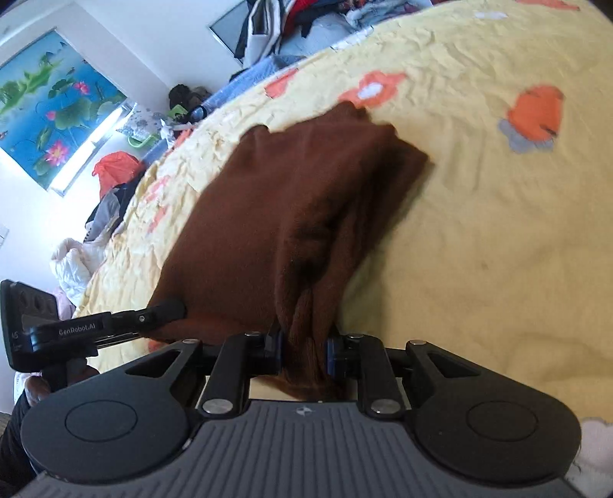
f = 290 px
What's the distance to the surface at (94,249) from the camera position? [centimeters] 71.5 centimeters
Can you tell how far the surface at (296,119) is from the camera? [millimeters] 361 millimeters
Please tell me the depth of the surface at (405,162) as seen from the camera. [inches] 6.9 inches
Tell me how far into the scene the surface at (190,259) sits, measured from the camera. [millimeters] 233 millimeters
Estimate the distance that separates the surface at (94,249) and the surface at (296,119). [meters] 0.748 meters
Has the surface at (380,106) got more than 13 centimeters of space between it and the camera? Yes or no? yes
